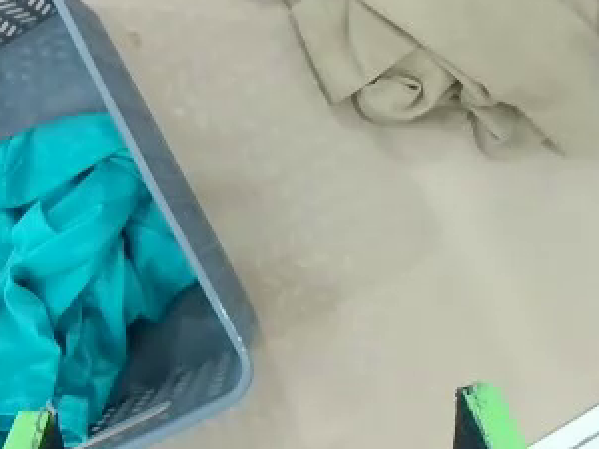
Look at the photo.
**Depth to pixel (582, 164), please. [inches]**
around 19.5 inches

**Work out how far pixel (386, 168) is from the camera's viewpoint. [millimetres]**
around 501 millimetres

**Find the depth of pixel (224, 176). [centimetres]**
around 50.7 centimetres

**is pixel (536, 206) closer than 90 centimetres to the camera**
yes

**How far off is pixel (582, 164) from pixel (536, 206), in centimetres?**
around 4.6 centimetres

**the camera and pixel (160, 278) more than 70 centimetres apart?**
no

